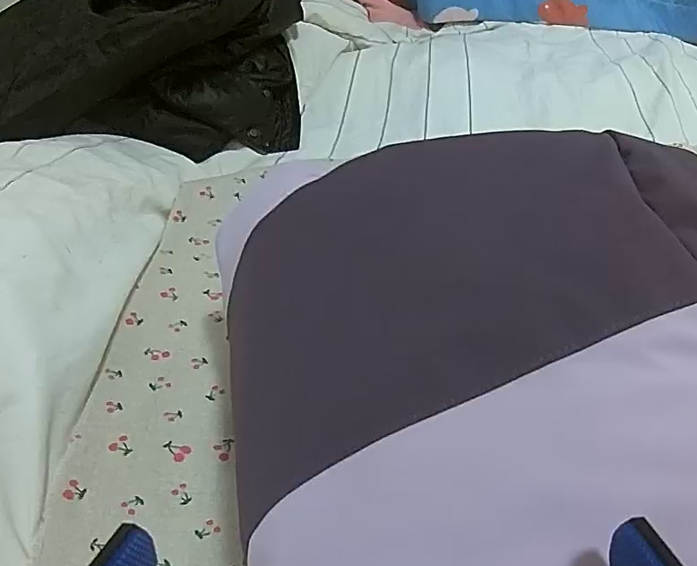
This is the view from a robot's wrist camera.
### Locate a black coat with one point.
(112, 44)

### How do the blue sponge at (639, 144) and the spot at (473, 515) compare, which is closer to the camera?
I can't find the blue sponge in this picture.

### I'd like the distance from the camera to the spot at (135, 279).
42.6 cm

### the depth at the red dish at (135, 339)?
I can't spot any red dish.

